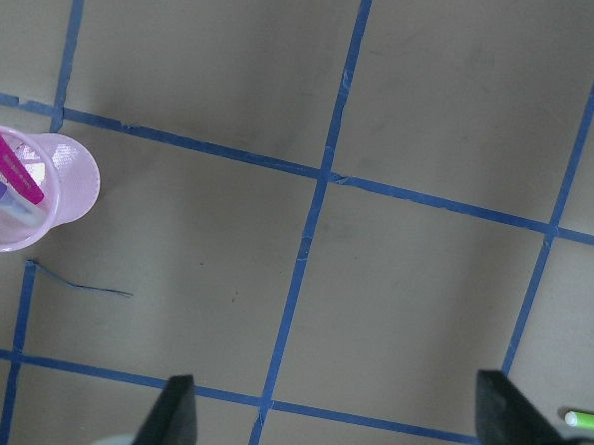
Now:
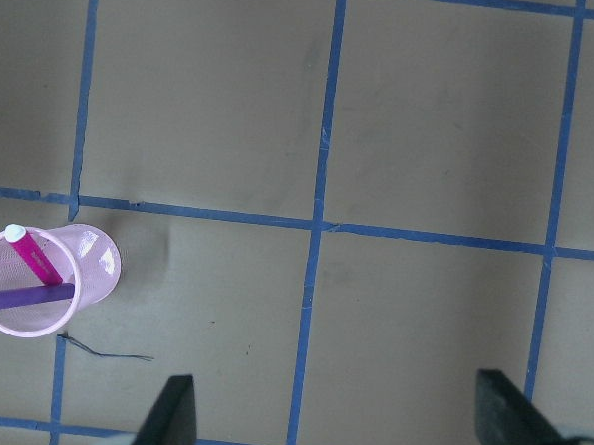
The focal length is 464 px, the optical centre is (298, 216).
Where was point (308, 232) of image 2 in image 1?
[313, 181]
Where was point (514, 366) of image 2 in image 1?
[498, 340]
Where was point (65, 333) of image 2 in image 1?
[36, 258]
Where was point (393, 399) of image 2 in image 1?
[375, 360]
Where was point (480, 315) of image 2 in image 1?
[474, 286]
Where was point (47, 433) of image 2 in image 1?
[8, 362]
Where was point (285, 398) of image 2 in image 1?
[267, 349]
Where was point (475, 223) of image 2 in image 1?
[485, 193]
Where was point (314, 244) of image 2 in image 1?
[318, 195]
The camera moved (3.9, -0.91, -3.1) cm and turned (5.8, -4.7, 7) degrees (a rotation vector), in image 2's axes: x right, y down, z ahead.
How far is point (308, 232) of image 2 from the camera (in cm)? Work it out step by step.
Match in image 1: (313, 181)
Lens distortion: small
Without the rotation = (313, 181) rotated by (-5.8, 4.7, -7) degrees = (350, 224)
Disparity in x = 350 - 308 = 42 px
Pixels from centre = 350 - 298 = 52 px
Depth = (focal length * move right - pixels from centre * move ahead) / disparity = (464 * 3.9 - 52 * (-3.1)) / 42 = (1809.6 - (-161.2)) / 42 = 1970.8 / 42 = 46.9 cm
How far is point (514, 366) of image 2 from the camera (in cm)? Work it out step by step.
Match in image 1: (498, 340)
Lens distortion: small
Without the rotation = (498, 340) rotated by (-5.8, 4.7, -7) degrees = (570, 368)
Disparity in x = 570 - 514 = 56 px
Pixels from centre = 570 - 298 = 272 px
Depth = (focal length * move right - pixels from centre * move ahead) / disparity = (464 * 3.9 - 272 * (-3.1)) / 56 = (1809.6 - (-843.2)) / 56 = 2652.8 / 56 = 47.4 cm
